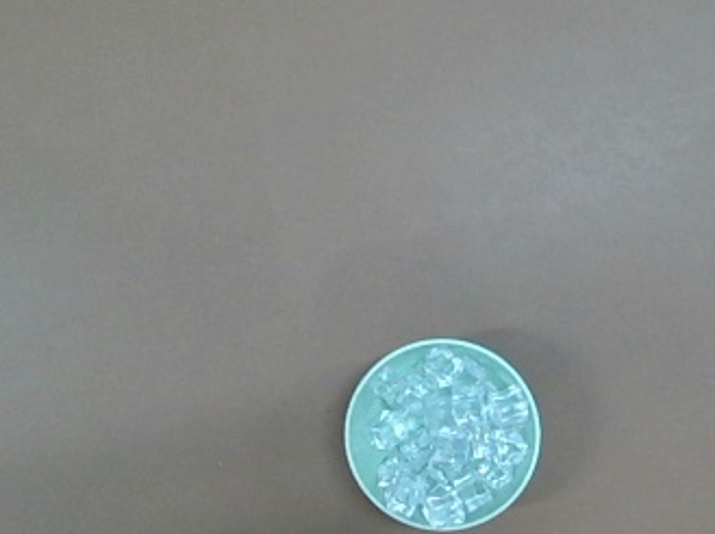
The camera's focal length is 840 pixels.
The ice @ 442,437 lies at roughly 58.7 centimeters from the camera.
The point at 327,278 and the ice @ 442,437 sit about 14.4 centimeters from each other.
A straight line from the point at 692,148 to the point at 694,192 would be 3.1 centimeters long.
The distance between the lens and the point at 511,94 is 60.8 centimeters.
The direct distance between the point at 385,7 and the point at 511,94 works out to 10.8 centimeters.
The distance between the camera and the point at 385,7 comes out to 62.0 centimeters.
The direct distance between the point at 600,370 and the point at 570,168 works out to 14.9 centimeters.
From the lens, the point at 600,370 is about 60.0 centimeters away.
